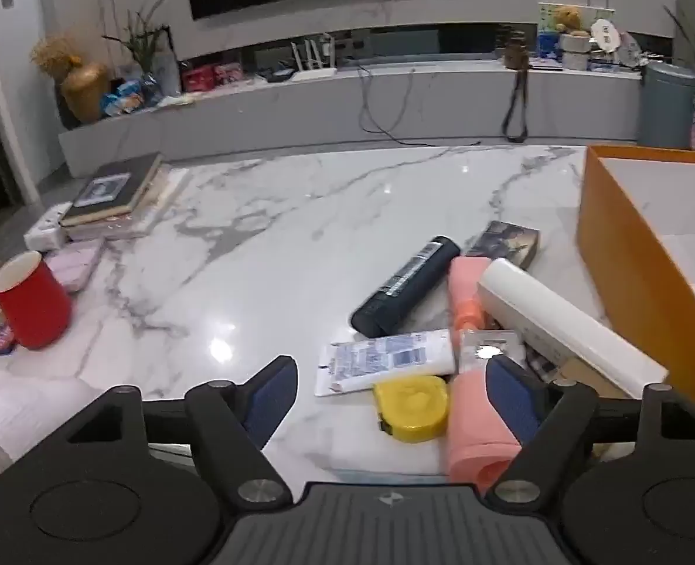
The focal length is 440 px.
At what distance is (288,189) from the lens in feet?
2.13

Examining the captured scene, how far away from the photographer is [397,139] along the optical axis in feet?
5.95

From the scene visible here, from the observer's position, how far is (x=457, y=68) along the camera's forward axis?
1.64 m

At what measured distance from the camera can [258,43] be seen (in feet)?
6.16

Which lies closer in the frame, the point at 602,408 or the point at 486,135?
the point at 602,408

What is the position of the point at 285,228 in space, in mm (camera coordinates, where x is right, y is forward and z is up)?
(-81, 555, 69)

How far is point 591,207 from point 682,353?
0.21m

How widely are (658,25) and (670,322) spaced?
211.4cm

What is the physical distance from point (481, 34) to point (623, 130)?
0.79m

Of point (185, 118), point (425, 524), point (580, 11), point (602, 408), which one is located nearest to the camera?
point (425, 524)

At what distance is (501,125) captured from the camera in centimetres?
170.0

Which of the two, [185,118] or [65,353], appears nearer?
[65,353]

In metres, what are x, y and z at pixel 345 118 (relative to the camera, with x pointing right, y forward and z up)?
(-0.018, 1.800, 0.707)

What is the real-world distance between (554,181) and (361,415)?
0.44m

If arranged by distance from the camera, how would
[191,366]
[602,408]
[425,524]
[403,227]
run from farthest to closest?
[403,227] → [191,366] → [602,408] → [425,524]

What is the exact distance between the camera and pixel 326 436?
12.20 inches

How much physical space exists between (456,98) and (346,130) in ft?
1.63

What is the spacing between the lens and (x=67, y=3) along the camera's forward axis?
177.3 centimetres

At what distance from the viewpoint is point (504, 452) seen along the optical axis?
210mm

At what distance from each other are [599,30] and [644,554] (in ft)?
7.00

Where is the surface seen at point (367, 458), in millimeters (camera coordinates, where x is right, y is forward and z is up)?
(12, 290, -123)

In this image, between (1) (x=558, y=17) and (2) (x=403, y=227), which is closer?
(2) (x=403, y=227)

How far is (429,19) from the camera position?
1674mm
